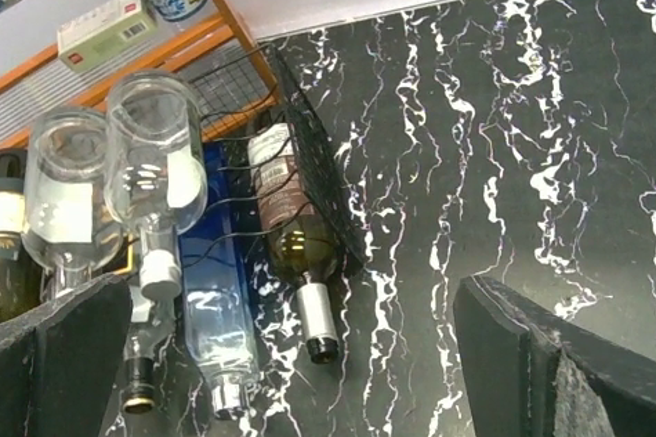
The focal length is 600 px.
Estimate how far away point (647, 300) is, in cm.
50.1
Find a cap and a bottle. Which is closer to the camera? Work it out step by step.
Cap: pixel (158, 266), depth ~ 49.0 cm
Bottle: pixel (300, 242), depth ~ 57.0 cm
Depths: 49.0 < 57.0
Closer to the camera: cap
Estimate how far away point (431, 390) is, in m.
0.53
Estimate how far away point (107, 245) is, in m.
0.57
